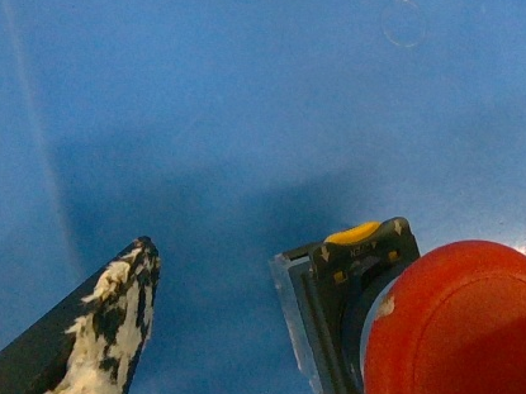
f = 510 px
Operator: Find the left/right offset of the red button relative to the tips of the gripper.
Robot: Roughly 0.012 m to the right.
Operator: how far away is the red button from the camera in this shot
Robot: 0.074 m from the camera.
